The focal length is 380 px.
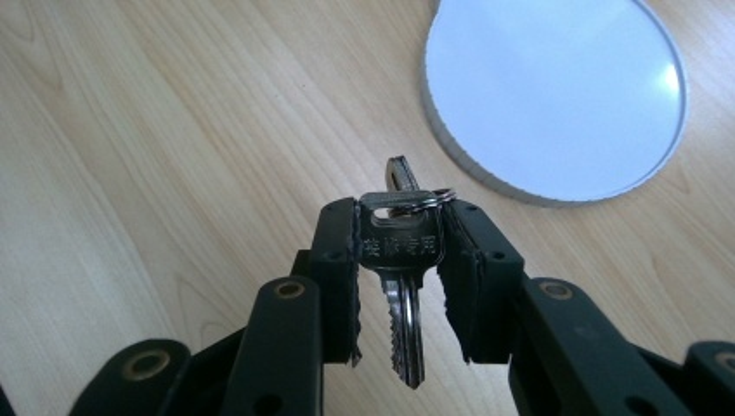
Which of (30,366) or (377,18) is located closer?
(30,366)

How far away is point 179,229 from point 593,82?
0.886 ft

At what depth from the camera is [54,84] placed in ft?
0.75

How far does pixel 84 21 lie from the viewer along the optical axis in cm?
24.0

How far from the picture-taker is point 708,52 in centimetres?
26.1

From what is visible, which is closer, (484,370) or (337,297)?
(337,297)

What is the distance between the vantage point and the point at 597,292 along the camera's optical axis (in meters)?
0.22

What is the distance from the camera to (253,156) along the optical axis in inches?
8.92

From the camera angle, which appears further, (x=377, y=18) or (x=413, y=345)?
(x=377, y=18)

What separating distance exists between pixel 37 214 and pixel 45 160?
3.2 centimetres

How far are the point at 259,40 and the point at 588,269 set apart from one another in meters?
0.25

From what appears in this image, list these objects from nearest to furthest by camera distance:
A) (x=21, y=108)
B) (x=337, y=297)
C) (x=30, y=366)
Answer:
(x=337, y=297) < (x=30, y=366) < (x=21, y=108)

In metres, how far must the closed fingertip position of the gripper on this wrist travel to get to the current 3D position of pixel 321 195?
0.12

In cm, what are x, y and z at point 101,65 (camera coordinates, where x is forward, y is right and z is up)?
(23.4, -16.6, 8.9)

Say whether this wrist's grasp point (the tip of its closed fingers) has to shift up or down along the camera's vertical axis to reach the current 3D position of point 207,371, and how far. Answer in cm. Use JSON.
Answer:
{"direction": "down", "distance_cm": 2.0}

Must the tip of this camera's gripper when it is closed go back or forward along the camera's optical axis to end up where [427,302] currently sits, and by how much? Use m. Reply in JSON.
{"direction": "forward", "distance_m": 0.101}

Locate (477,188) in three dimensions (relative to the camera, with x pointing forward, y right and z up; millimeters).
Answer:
(230, 68, 12)

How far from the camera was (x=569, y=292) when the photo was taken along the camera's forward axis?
0.07m

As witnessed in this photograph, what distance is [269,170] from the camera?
8.87 inches

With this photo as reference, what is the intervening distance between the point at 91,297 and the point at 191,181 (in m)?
0.08

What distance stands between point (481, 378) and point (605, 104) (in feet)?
0.60

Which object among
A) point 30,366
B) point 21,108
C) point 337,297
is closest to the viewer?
point 337,297

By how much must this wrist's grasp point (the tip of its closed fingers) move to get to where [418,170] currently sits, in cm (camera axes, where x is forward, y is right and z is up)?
(11.8, 2.3, 2.9)

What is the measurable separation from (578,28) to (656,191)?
117mm

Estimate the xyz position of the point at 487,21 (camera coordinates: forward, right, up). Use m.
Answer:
(0.244, 0.079, 0.121)

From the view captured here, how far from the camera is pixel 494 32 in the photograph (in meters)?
0.24

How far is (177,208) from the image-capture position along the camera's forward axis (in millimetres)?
217
